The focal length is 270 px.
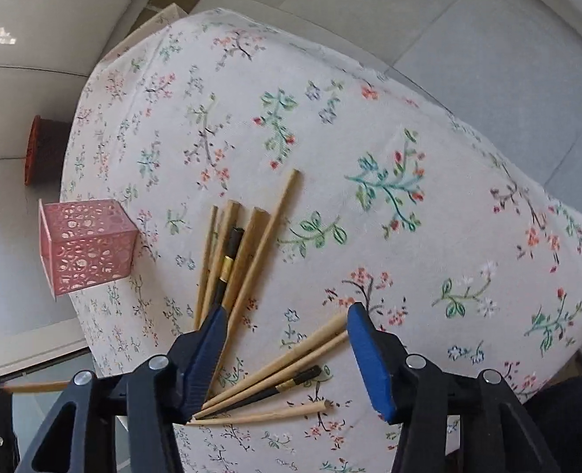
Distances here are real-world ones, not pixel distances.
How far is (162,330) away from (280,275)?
0.17 metres

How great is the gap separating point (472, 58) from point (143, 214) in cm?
50.9

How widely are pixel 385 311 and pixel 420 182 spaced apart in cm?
7.4

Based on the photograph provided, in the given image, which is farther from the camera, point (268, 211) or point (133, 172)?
point (133, 172)

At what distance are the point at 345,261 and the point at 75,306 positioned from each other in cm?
60.0

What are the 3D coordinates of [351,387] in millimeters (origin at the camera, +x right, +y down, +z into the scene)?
(41, 102, 160)

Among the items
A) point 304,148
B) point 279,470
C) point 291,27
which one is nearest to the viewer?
point 304,148

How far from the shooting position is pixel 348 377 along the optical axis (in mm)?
161

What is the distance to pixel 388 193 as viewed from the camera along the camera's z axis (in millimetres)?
138

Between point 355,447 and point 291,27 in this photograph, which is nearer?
point 355,447

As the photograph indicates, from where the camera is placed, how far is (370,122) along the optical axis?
0.450 ft

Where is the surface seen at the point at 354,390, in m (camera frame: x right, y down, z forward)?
(0.043, 0.104, 0.159)

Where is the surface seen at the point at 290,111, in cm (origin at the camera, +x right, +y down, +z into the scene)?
(0.0, -8.0, 16.0)

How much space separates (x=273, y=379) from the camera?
184mm

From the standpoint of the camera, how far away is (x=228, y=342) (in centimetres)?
20.8

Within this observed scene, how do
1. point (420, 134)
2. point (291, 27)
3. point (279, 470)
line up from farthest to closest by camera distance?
1. point (291, 27)
2. point (279, 470)
3. point (420, 134)

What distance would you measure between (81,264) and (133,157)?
0.416ft

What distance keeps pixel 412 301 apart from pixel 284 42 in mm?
198

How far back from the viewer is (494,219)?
0.365ft

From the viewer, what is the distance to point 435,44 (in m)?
0.31

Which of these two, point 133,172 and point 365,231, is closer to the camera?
point 365,231

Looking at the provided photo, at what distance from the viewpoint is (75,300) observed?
1.424 ft

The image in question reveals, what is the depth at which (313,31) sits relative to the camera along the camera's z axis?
1.323 feet
